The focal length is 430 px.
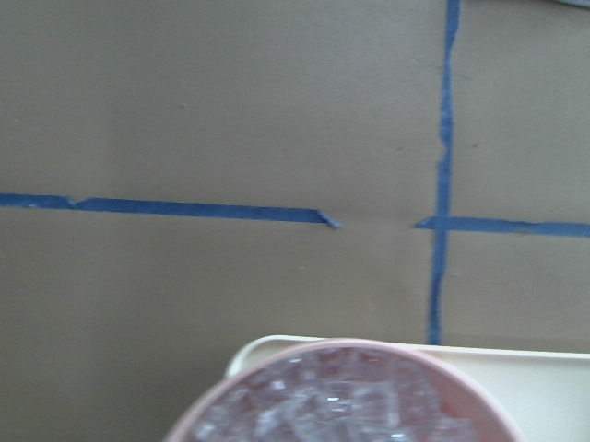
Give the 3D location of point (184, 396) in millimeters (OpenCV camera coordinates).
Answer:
(-80, 127, 306)

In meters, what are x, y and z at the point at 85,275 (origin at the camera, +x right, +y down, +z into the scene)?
(-0.153, 0.041, 0.310)

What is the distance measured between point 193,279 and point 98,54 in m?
0.183

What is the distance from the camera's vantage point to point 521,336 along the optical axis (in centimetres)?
30.8

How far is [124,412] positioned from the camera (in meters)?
0.305

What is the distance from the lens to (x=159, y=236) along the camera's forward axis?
0.312 m

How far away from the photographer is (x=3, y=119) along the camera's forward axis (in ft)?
1.035

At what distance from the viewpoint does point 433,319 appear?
310 millimetres

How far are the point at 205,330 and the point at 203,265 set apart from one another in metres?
0.047

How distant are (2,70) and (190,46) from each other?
0.142 meters

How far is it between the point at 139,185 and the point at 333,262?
153 mm

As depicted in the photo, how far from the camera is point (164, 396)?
306mm

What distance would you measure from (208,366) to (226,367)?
1.3 centimetres

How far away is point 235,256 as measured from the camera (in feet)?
1.023

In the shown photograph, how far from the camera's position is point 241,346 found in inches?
12.15

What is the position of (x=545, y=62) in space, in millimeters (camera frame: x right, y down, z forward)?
(187, -119, 319)

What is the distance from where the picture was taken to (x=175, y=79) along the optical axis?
31.8 centimetres

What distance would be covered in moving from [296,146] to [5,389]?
10.79 inches
